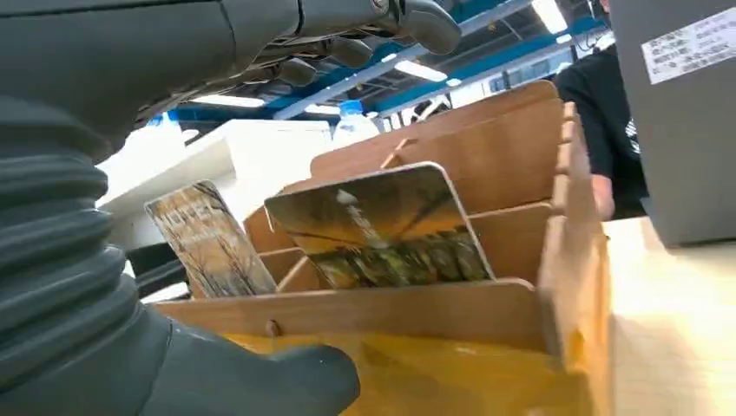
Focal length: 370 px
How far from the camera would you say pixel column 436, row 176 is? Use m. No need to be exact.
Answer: I'd say 0.08 m.
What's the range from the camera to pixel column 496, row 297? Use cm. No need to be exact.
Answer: Maybe 9 cm.
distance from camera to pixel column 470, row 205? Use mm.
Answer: Estimated at 215 mm.
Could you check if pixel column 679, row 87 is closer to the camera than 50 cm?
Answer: yes
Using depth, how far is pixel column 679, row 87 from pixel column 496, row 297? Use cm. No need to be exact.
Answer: Roughly 26 cm.
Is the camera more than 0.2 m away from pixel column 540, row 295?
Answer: no
